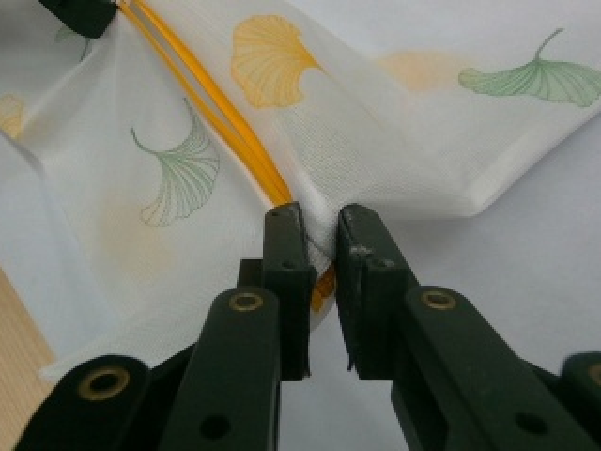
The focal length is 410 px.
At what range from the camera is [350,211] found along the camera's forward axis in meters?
0.102

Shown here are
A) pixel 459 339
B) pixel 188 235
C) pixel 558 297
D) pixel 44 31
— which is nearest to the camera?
pixel 459 339

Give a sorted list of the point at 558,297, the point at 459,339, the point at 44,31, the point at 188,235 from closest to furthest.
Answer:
the point at 459,339
the point at 558,297
the point at 188,235
the point at 44,31

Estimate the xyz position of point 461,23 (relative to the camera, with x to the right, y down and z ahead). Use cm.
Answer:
(7.7, -9.7, 19.5)

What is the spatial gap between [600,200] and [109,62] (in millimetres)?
237

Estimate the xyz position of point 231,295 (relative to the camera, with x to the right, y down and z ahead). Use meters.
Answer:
(-0.012, 0.013, 0.074)

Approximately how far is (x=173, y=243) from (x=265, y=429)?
140 mm

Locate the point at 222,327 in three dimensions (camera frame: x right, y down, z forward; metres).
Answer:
(-0.013, 0.016, 0.066)

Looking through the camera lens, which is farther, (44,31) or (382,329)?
(44,31)

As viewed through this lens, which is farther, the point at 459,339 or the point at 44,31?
the point at 44,31

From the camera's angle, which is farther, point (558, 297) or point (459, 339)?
point (558, 297)

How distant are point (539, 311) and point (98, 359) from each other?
0.460 ft

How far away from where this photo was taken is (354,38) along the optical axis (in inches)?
7.98

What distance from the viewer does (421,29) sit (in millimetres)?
198

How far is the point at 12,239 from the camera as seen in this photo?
0.643 ft

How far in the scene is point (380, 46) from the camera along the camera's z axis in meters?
0.199

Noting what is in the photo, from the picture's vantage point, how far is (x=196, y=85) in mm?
162

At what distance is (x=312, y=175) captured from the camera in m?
0.118

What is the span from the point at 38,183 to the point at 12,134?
3.8 centimetres

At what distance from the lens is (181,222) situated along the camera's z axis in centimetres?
17.9

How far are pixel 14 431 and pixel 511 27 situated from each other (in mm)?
291

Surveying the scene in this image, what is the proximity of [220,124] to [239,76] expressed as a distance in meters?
0.020

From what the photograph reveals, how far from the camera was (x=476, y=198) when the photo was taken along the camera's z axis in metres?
0.159
